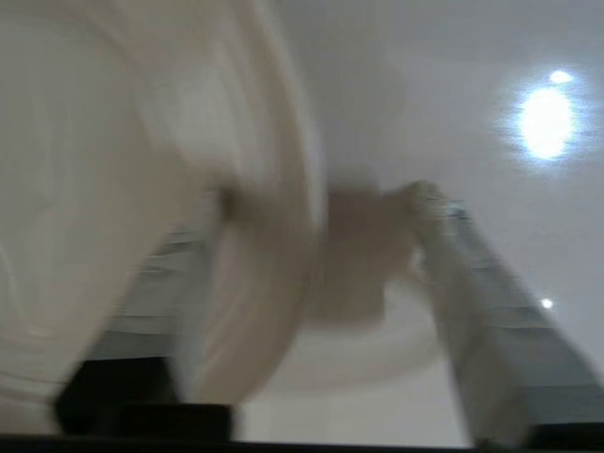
Please determine how far apart the spot at column 124, row 190 and the spot at column 5, row 159 are. (Unit: cm) Use a full sentence.
The distance from the spot at column 124, row 190 to the spot at column 5, row 159 is 6 cm.
What distance is there between the spot at column 174, row 209 and the spot at column 117, row 283? (Unit: cm) Use a full sentence.
Between the spot at column 174, row 209 and the spot at column 117, row 283, the distance is 4 cm.
what depth is the spot at column 117, row 283 at
(Unit: cm) Use a full sentence.
Relative to the camera, the spot at column 117, row 283 sits at a depth of 17 cm.
What's the distance to the spot at column 5, row 173 from the camera position? (Unit: cm) Use a full sentence.
The distance between the lens and the spot at column 5, row 173 is 17 cm.
What is the depth value of the spot at column 74, row 163? (Unit: cm) Use a full sentence.
The distance from the camera to the spot at column 74, row 163 is 16 cm.
What is the distance between the camera and the spot at column 95, row 257? (Unit: cm) Use a full sentence.
The scene depth at the spot at column 95, row 257 is 16 cm.
